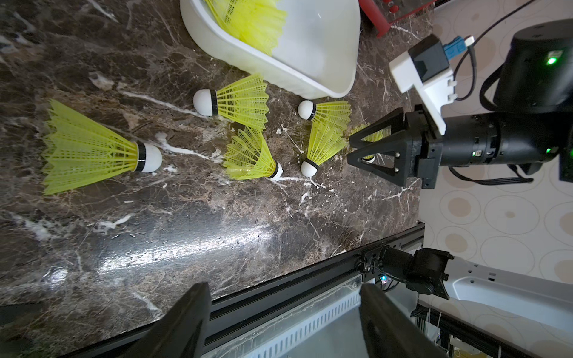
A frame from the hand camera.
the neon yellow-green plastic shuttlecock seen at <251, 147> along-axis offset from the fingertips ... 20.0 centimeters
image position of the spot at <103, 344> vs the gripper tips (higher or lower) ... lower
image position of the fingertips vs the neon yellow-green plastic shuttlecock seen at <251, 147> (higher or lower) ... lower
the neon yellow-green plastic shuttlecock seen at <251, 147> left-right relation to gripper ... left
